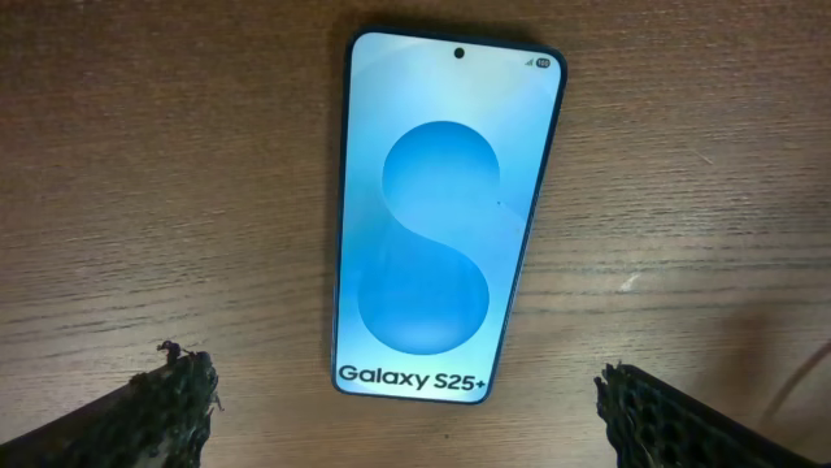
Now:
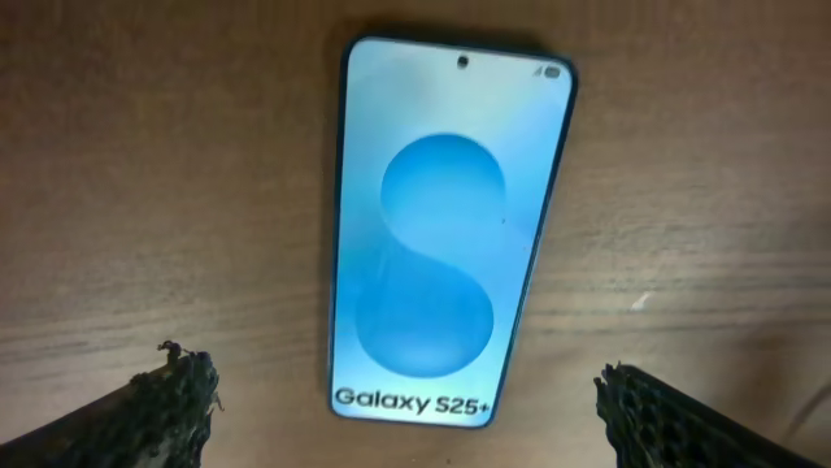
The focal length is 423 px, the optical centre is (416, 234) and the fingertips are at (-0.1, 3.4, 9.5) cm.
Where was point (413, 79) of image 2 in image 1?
[412, 70]
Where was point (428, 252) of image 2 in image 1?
[427, 236]
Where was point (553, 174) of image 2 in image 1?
[544, 160]
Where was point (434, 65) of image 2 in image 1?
[432, 56]
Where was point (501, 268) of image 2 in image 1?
[496, 250]
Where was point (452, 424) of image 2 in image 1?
[450, 399]
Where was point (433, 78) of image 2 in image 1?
[430, 69]
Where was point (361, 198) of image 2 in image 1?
[364, 183]
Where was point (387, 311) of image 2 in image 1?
[389, 292]
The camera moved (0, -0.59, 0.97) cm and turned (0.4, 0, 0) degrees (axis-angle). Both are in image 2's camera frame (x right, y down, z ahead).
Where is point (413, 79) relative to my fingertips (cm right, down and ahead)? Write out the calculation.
In image 1: (412, 70)
Lens distortion: small
Without the rotation = (412, 70) rotated by (-0.4, 0, 0) degrees = (412, 73)
Shift in y = 73 − 79 = -6 px, too small to triangulate
Depth ≈ 13.4 cm
Right of the camera = (x − centre x) × depth / focal length = (413 − 416) × 13.4 / 423 = -0.1 cm
Down from the camera = (y − centre y) × depth / focal length = (79 − 234) × 13.4 / 423 = -4.9 cm
Offset = (right, down, depth) − fingertips = (-0.1, -4.9, 13.4) − (-0.1, 3.4, 9.5) = (0.0, -8.3, 3.9) cm
Between the fingers? no
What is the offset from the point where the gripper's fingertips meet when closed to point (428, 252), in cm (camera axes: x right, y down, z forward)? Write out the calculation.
In image 1: (427, 236)
Lens distortion: small, but the parallax is too slight for a reliable depth
Depth ≈ 15.6 cm
Right of the camera = (x − centre x) × depth / focal length = (428 − 416) × 15.6 / 423 = 0.4 cm
Down from the camera = (y − centre y) × depth / focal length = (252 − 234) × 15.6 / 423 = 0.7 cm
Offset = (right, down, depth) − fingertips = (0.4, 0.7, 15.6) − (-0.1, 3.4, 9.5) = (0.5, -2.7, 6.1) cm
Between the fingers? no
